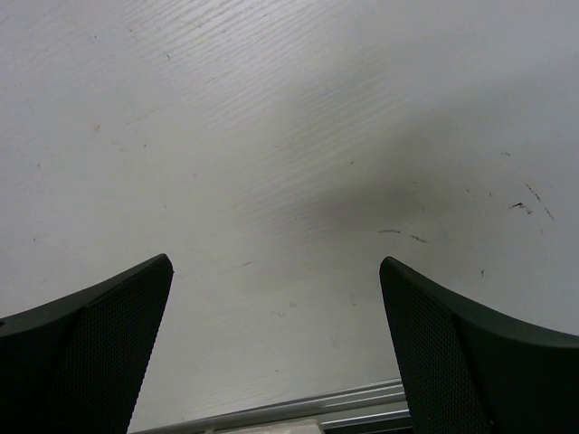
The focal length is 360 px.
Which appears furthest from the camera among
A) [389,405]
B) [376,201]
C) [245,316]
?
[389,405]

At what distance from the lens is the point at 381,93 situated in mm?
218

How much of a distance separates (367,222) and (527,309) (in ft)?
0.463

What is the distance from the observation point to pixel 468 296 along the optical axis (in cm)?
26.8

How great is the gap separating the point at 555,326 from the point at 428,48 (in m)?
0.229

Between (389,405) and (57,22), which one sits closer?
(57,22)

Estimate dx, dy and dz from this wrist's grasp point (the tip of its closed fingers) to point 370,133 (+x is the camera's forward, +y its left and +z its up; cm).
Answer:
(7.9, -5.8, 7.4)

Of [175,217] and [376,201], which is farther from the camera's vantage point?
[175,217]

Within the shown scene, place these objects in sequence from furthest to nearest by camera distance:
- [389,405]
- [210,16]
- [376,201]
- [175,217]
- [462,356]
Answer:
1. [389,405]
2. [175,217]
3. [376,201]
4. [210,16]
5. [462,356]

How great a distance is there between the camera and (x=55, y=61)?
0.781 feet

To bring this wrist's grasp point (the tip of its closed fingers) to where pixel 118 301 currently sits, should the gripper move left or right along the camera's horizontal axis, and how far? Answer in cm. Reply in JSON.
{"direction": "left", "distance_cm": 4.4}

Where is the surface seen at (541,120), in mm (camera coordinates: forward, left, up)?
(211, -151, 61)

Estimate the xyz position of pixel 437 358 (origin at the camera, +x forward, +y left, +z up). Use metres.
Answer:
(0.092, -0.039, -0.036)

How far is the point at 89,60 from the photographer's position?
234 millimetres

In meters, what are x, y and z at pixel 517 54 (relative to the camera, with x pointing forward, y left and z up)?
(0.199, -0.129, 0.095)

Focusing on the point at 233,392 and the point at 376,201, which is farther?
the point at 233,392

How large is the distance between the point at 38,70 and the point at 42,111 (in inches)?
1.10

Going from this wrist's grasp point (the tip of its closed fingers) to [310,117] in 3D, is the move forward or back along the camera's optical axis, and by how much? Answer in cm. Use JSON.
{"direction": "forward", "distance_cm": 8.0}

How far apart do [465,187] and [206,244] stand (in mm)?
194

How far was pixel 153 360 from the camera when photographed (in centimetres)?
35.1

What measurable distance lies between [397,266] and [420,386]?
0.042 m

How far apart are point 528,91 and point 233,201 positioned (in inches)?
7.88

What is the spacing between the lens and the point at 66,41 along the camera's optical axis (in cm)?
23.2

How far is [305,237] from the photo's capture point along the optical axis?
10.54 inches

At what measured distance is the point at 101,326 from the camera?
95 mm

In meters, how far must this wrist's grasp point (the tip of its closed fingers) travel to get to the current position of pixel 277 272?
0.137

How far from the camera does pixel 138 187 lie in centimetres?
27.0
